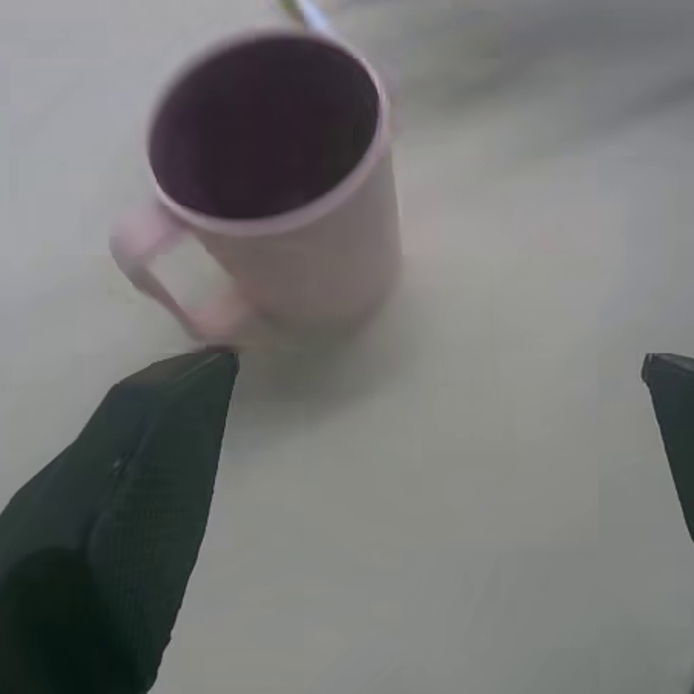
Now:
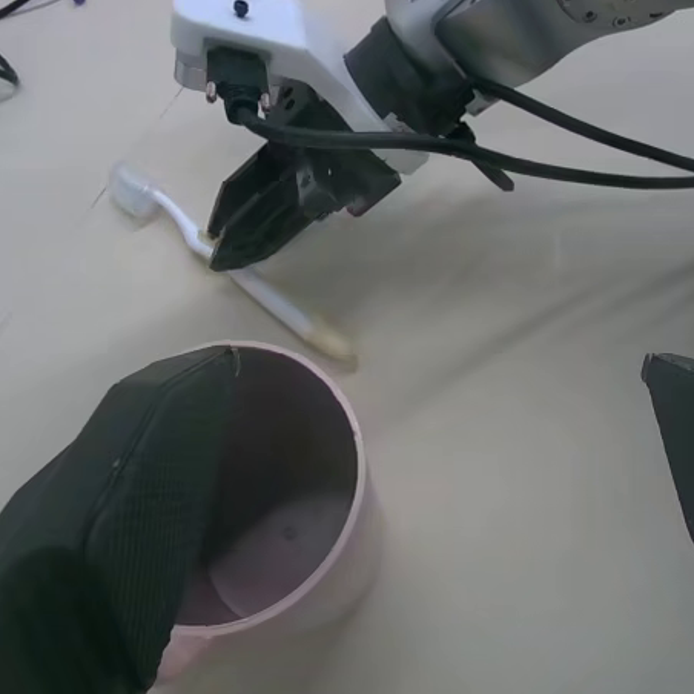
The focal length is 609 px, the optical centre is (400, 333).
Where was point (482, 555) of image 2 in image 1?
[505, 299]
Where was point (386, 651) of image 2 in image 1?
[405, 364]
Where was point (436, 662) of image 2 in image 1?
[449, 377]
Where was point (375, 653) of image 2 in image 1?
[395, 364]
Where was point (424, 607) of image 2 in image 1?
[445, 334]
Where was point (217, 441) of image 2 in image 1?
on the gripper
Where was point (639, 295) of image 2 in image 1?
out of view
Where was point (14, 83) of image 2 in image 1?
out of view
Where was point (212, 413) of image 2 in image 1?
on the gripper
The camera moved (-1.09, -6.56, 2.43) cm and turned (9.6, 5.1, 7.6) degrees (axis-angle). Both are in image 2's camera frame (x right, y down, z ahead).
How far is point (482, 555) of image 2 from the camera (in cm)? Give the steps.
Match in image 1: (505, 299)
Lens distortion: small
Without the rotation = (505, 299) rotated by (-9.6, -5.1, -7.6) degrees = (452, 391)
Disparity in y = 391 − 555 = -164 px
Pixels from centre = 391 − 333 = 58 px
Depth = (focal length × move down − pixels from centre × move ahead) ÷ disparity = (609 × (-6.56) − 58 × 2.43) ÷ (-164) = (-3995.04 − 140.94) ÷ (-164) = -4135.98 ÷ (-164) = 25.2 cm
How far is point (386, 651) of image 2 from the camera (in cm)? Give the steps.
Match in image 1: (405, 364)
Lens distortion: small
Without the rotation = (405, 364) rotated by (-9.6, -5.1, -7.6) degrees = (361, 471)
Disparity in y = 471 − 651 = -180 px
Pixels from centre = 471 − 333 = 138 px
Depth = (focal length × move down − pixels from centre × move ahead) ÷ disparity = (609 × (-6.56) − 138 × 2.43) ÷ (-180) = (-3995.04 − 335.34) ÷ (-180) = -4330.38 ÷ (-180) = 24.1 cm
